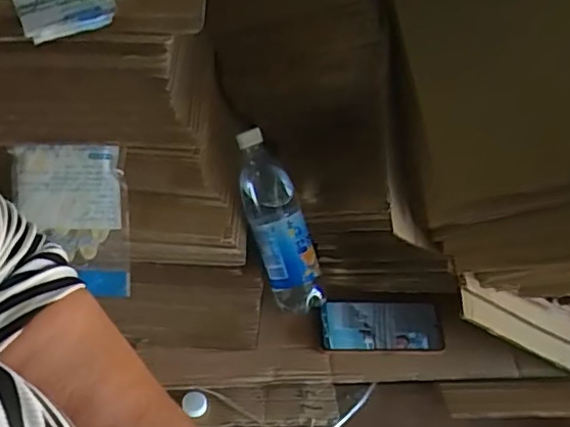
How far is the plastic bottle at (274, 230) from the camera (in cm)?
71.7
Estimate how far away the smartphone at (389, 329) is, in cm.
75.0
